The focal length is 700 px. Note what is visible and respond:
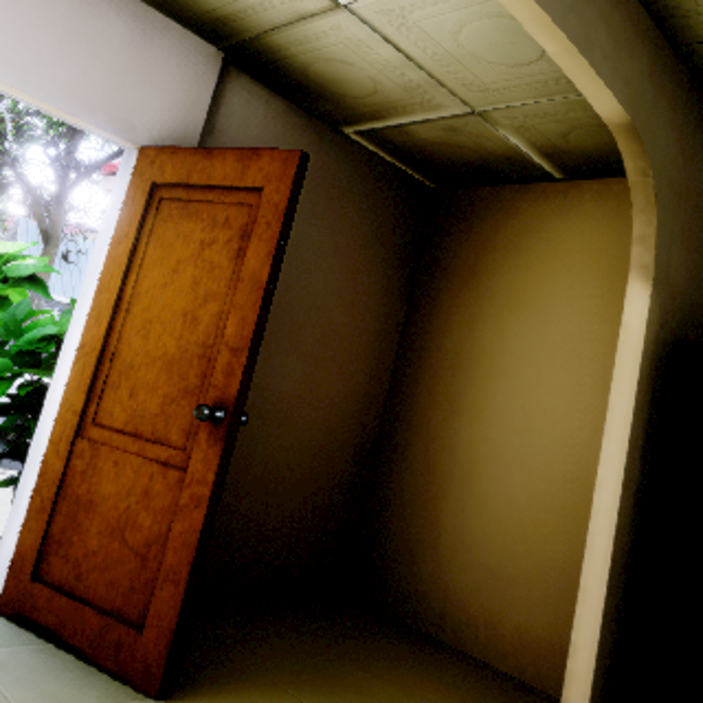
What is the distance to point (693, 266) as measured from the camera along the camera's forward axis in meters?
2.94

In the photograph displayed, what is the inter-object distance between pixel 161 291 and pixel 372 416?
2.00 meters

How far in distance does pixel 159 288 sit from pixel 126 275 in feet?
0.69

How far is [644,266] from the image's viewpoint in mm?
2685

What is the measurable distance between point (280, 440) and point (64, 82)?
221 cm

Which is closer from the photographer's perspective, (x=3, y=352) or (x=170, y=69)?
(x=170, y=69)

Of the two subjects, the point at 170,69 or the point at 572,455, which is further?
the point at 572,455

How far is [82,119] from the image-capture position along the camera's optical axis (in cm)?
313

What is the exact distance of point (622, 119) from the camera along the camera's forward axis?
2.43m

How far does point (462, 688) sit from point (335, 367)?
1.87m

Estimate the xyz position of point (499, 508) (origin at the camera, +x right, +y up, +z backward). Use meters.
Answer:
(0.84, -0.86, -4.02)

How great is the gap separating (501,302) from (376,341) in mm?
881

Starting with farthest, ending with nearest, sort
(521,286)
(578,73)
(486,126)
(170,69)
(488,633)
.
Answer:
(521,286)
(488,633)
(486,126)
(170,69)
(578,73)

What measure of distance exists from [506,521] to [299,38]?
276 centimetres

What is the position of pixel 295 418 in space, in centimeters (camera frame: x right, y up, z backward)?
(-32, -37, -425)

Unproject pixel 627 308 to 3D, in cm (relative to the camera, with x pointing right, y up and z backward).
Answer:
(109, 18, -271)

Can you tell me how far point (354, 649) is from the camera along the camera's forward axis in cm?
367

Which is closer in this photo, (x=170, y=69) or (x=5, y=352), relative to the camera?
(x=170, y=69)

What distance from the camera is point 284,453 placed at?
166 inches

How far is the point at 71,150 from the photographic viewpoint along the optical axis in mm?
19943

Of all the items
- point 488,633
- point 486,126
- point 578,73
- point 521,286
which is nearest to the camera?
point 578,73

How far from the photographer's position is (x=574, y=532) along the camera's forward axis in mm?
3689

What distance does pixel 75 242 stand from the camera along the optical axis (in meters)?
35.0
